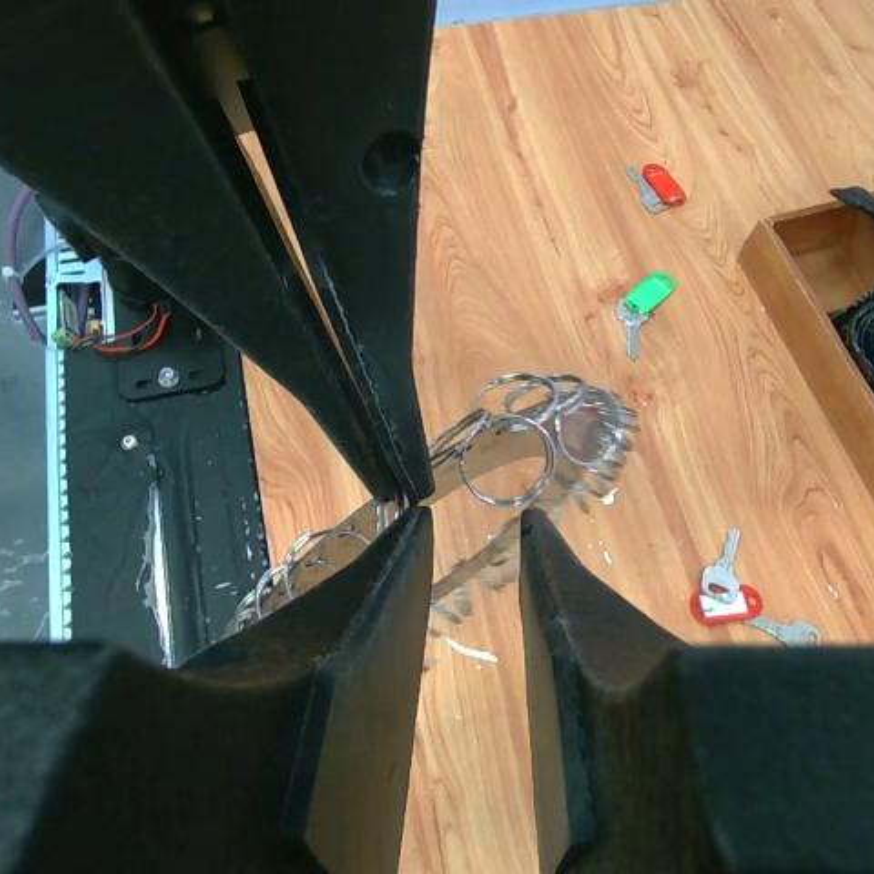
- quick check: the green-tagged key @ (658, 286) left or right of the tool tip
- right
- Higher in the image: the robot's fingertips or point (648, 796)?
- the robot's fingertips
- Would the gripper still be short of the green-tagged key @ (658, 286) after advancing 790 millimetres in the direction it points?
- no
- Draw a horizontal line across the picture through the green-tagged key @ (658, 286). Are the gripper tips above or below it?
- below
